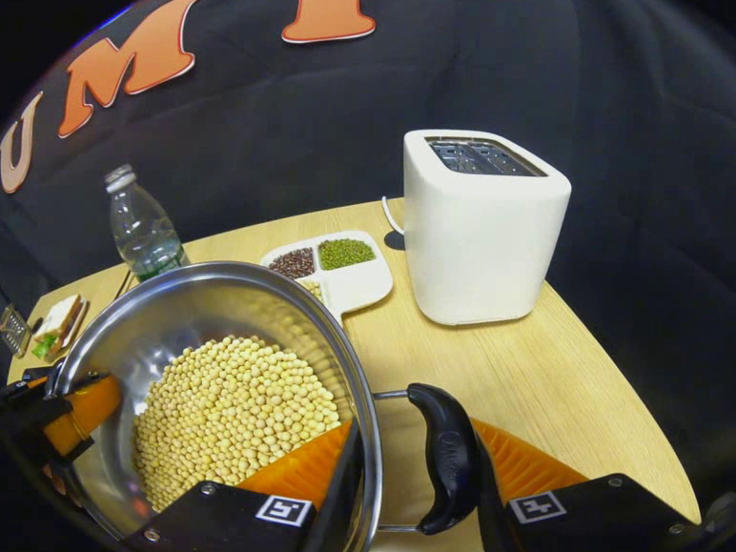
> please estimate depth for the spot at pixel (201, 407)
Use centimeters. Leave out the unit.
18
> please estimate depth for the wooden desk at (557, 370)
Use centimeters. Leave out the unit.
22
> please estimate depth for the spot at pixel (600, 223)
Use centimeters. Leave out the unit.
48
